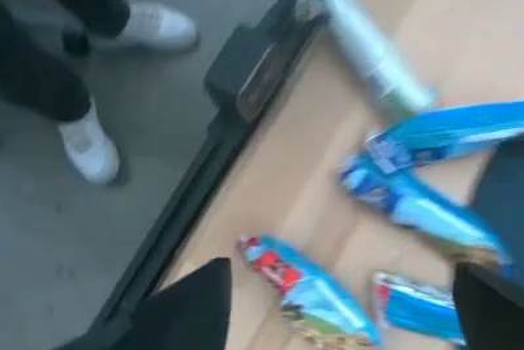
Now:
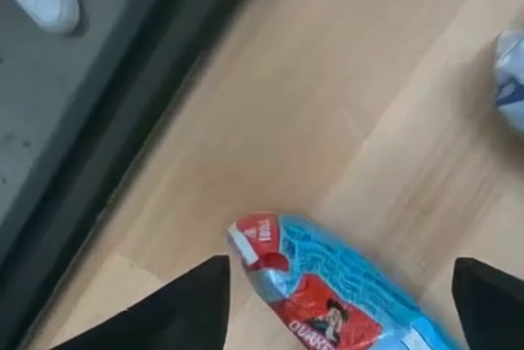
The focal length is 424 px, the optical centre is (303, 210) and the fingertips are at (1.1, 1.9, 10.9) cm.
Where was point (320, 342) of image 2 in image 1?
[278, 280]
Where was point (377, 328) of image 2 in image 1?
[303, 275]
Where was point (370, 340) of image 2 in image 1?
[300, 279]
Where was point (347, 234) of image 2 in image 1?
[293, 243]
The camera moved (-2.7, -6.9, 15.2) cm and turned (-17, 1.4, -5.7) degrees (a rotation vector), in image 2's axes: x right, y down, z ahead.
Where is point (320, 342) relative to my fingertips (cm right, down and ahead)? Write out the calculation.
In image 1: (278, 280)
Lens distortion: small
Corrected for the turn = (278, 280) rotated by (17, -1.4, 5.7) degrees = (267, 150)
Parallax in y = 150 − 342 = -192 px
Pixels from centre = 150 − 210 = -60 px
Depth = (focal length × move down − pixels from centre × move ahead) ÷ parallax = (424 × (-6.9) − (-60) × 15.2) ÷ (-192) = (-2925.6 − (-912)) ÷ (-192) = -2013.6 ÷ (-192) = 10.5 cm
Right of the camera = (x − centre x) × depth ÷ focal length = (320 − 303) × 10.5 ÷ 424 = 0.4 cm
Down from the camera = (y − centre y) × depth ÷ focal length = (342 − 210) × 10.5 ÷ 424 = 3.3 cm
From the fingertips = (right, down, depth) − fingertips = (0.4, 3.3, 10.5) − (1.1, 1.9, 10.9) = (-0.7, 1.4, -0.4) cm
Would closing now pinch that exact spot? maybe
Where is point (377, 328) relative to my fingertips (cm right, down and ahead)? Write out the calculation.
In image 1: (303, 275)
Lens distortion: small
Corrected for the turn = (303, 275) rotated by (17, -1.4, 5.7) degrees = (292, 148)
Parallax in y = 148 − 328 = -180 px
Pixels from centre = 148 − 210 = -62 px
Depth = (focal length × move down − pixels from centre × move ahead) ÷ parallax = (424 × (-6.9) − (-62) × 15.2) ÷ (-180) = (-2925.6 − (-942.4)) ÷ (-180) = -1983.2 ÷ (-180) = 11.0 cm
Right of the camera = (x − centre x) × depth ÷ focal length = (377 − 303) × 11.0 ÷ 424 = 1.9 cm
Down from the camera = (y − centre y) × depth ÷ focal length = (328 − 210) × 11.0 ÷ 424 = 3.1 cm
From the fingertips = (right, down, depth) − fingertips = (1.9, 3.1, 11.0) − (1.1, 1.9, 10.9) = (0.8, 1.2, 0.1) cm
Would closing now pinch that exact spot? maybe
